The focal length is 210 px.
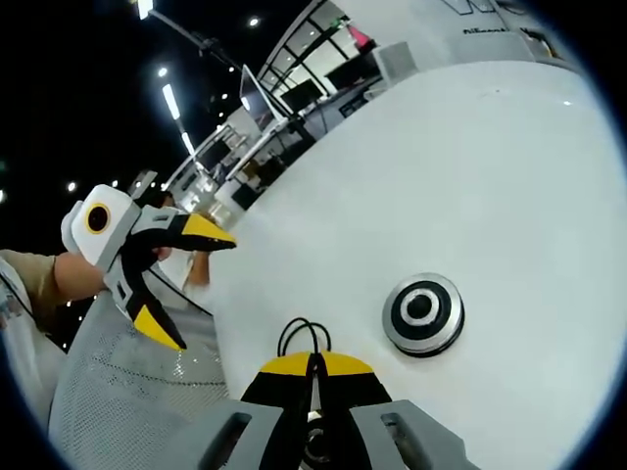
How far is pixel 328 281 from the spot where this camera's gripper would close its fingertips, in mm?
57

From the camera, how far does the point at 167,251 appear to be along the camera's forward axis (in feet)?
0.70

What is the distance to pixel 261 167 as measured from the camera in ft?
10.03

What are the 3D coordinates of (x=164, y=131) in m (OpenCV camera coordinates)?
(-2.576, -1.993, 2.380)

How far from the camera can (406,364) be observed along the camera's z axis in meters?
0.09

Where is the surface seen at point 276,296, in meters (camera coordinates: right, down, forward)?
(-0.039, 0.047, 0.201)

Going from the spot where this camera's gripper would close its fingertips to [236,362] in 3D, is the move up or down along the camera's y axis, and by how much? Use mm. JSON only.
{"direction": "down", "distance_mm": 51}

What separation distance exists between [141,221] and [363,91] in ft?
6.83

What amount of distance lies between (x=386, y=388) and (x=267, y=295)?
0.15 metres

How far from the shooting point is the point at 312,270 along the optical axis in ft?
0.63

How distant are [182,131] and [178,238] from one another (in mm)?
4237

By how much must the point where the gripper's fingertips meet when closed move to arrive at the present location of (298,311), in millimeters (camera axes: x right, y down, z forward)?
(-19, -9, 43)

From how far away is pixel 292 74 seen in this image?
2876 millimetres

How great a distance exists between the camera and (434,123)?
23.0 cm

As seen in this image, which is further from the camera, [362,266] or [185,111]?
[185,111]

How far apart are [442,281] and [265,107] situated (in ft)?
2.26

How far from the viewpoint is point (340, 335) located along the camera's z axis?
0.13m

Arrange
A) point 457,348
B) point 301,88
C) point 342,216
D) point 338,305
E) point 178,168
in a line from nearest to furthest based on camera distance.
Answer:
point 457,348
point 338,305
point 342,216
point 301,88
point 178,168

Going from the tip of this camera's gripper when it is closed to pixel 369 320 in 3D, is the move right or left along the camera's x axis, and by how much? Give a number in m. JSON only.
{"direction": "right", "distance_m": 0.030}

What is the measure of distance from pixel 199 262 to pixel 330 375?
800mm

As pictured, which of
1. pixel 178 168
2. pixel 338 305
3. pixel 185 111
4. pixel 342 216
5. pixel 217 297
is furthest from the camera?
pixel 178 168

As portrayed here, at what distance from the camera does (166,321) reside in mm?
113

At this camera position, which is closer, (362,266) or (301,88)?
(362,266)

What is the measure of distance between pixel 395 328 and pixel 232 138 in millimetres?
4615

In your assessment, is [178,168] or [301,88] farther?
[178,168]

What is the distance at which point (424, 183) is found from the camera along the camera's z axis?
170 millimetres

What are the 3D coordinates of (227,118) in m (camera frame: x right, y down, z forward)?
(-1.958, -2.891, 3.638)
